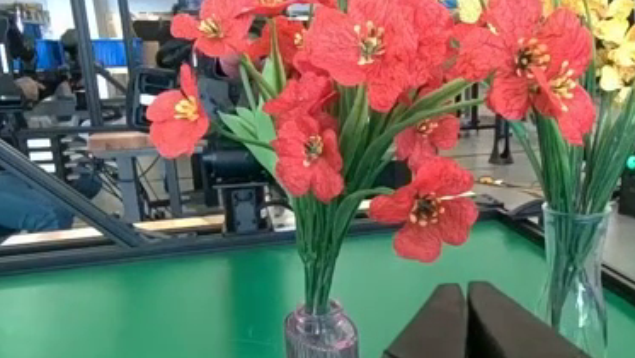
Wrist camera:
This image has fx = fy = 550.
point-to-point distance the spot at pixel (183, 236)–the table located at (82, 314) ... 0.192 m.
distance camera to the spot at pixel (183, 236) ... 0.752 m.
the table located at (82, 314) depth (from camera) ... 0.579 m.
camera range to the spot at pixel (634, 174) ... 3.141 m.
